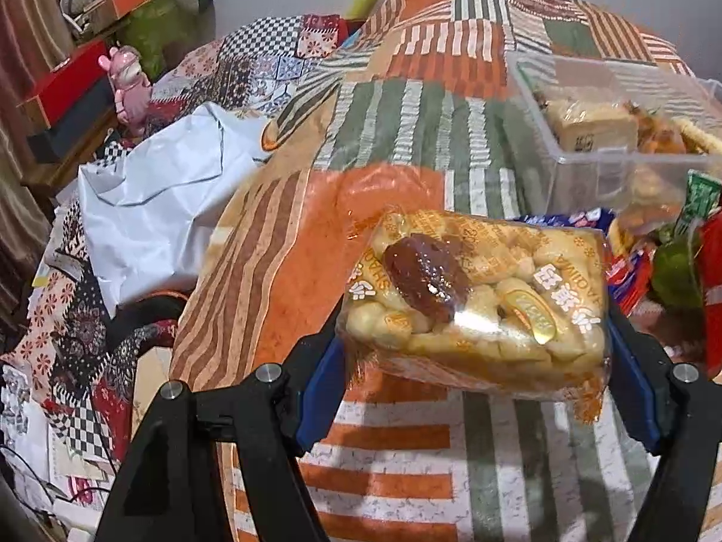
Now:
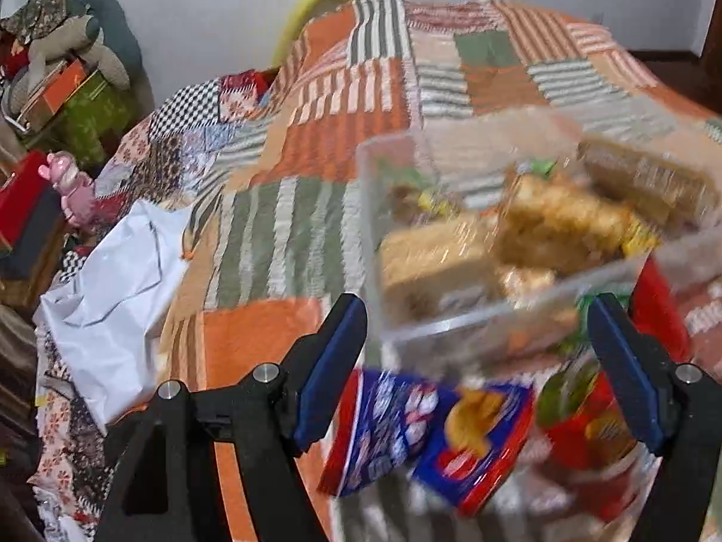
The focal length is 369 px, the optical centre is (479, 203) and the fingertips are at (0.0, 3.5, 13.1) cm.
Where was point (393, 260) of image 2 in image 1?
[567, 112]
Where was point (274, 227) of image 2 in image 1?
[401, 111]
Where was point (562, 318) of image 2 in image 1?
[666, 208]
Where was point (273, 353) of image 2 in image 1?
[397, 206]
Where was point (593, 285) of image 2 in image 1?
[698, 171]
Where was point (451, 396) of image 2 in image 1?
[611, 212]
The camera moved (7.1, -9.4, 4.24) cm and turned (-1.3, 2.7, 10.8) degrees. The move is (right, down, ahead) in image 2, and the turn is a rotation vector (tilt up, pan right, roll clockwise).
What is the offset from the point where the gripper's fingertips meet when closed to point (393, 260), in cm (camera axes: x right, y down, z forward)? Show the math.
Match in image 1: (567, 112)
Lens distortion: small
Corrected for the turn = (567, 112) rotated by (1.3, -2.7, -10.8) degrees = (530, 91)
Shift in y = 91 - 260 = -169 px
Pixels from centre = 91 - 203 = -112 px
Depth = (focal length * move down - pixels from centre * move ahead) / shift = (369 * (-9.4) - (-112) * 4.24) / (-169) = (-3468.6 - (-474.88)) / (-169) = -2993.72 / (-169) = 17.7 cm
Right of the camera ~ -4.3 cm
Down from the camera ~ 2.9 cm
From the fingertips = (right, down, depth) - fingertips = (-4.3, 2.9, 17.7) - (0.0, 3.5, 13.1) = (-4.3, -0.6, 4.6) cm
Between the fingers? no
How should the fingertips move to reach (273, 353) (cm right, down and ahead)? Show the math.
Match in image 1: (397, 206)
Lens distortion: too large to triangulate
Depth ~ 20.9 cm
Right of the camera ~ -14.2 cm
Down from the camera ~ 10.4 cm
From the fingertips = (right, down, depth) - fingertips = (-14.2, 10.4, 20.9) - (0.0, 3.5, 13.1) = (-14.2, 6.9, 7.8) cm
Between the fingers? no
